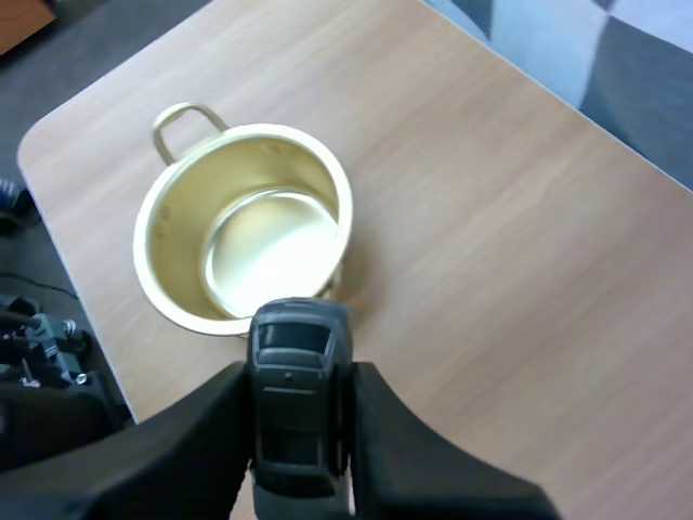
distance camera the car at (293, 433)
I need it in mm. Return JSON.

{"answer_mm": 102}

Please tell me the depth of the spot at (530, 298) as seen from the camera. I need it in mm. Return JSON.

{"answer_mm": 300}

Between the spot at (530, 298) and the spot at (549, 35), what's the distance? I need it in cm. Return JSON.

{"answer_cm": 24.0}

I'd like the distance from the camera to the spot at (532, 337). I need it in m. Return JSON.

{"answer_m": 0.292}

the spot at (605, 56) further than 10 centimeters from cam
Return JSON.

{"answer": true}

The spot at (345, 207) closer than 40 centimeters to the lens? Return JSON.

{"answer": true}

